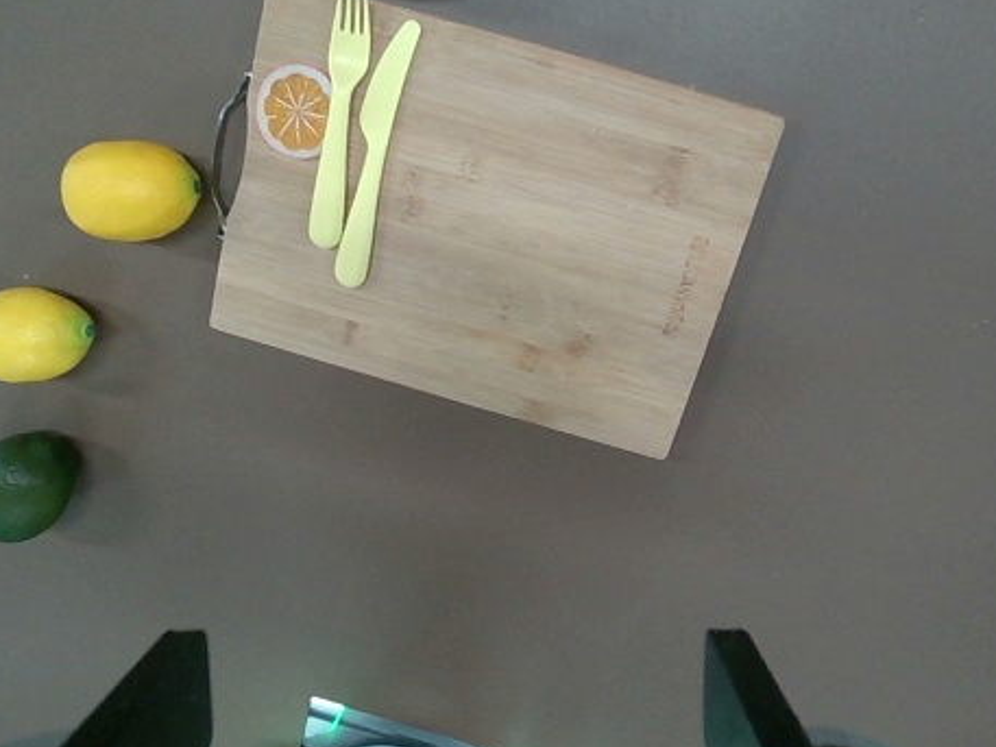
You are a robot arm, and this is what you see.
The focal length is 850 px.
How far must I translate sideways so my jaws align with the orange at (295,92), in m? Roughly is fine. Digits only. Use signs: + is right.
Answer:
-0.13
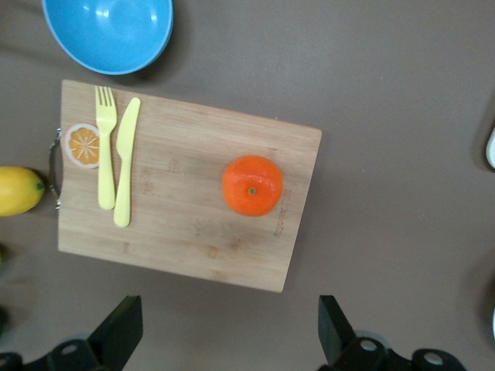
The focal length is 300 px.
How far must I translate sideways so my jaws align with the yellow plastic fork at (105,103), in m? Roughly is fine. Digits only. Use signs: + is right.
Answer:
-0.17
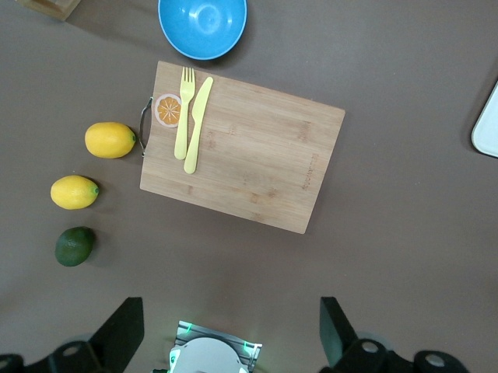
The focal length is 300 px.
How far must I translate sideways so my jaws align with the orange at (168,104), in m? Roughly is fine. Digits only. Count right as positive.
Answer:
-0.14
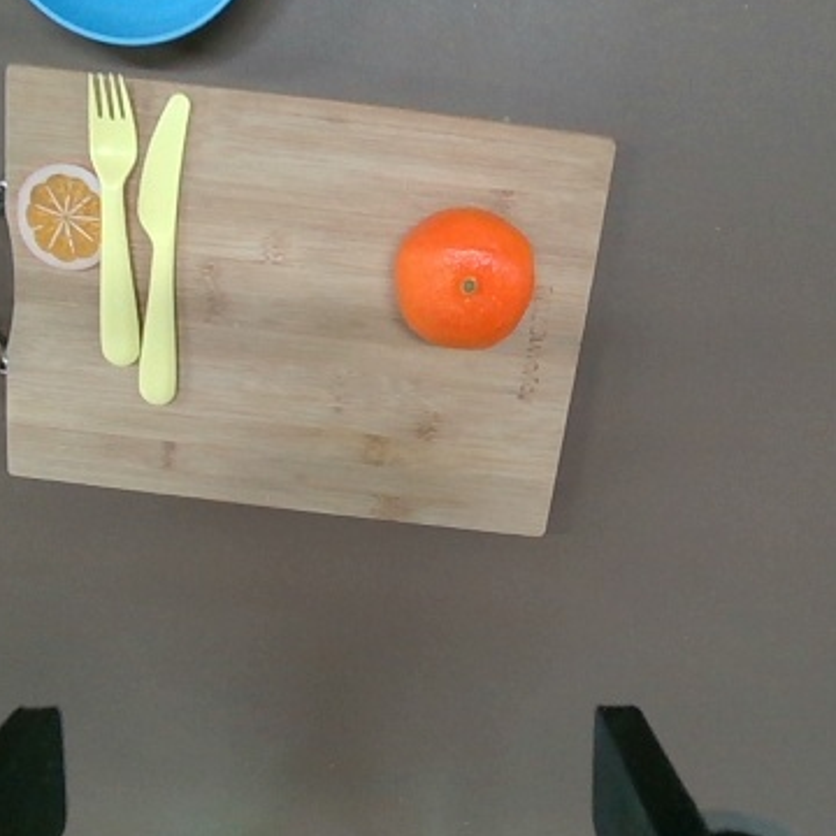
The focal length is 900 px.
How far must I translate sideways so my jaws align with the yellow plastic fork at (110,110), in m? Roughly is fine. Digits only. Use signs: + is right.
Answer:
-0.14
